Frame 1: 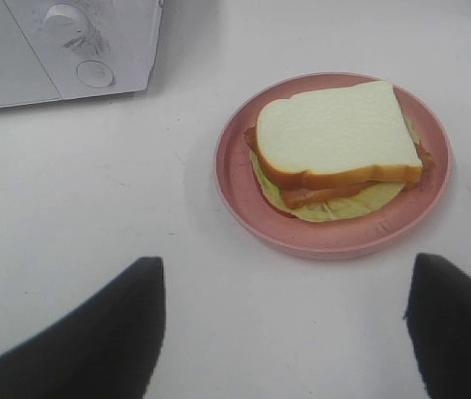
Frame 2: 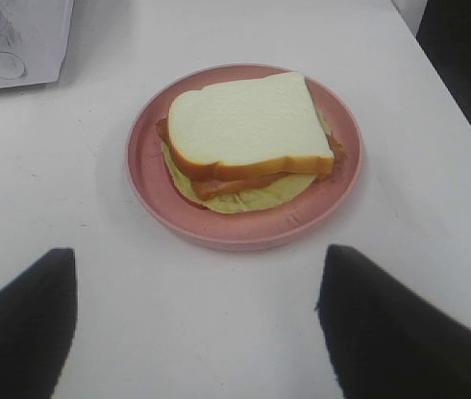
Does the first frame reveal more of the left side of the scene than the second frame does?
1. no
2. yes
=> 2.
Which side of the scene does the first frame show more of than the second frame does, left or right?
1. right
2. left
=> 2.
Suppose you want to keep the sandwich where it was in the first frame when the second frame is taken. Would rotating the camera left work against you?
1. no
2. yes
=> 1.
